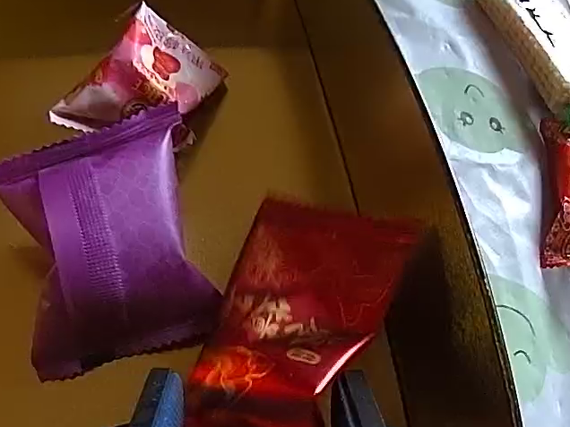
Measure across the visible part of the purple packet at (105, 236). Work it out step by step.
Real span ≈ 6.1 cm
Opposite edges: (82, 135), (133, 353)
Apparent span = √((133 - 82)² + (353 - 135)²) = 224 px
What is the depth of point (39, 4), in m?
0.21
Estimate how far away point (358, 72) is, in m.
0.17
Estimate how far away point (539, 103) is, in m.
0.23
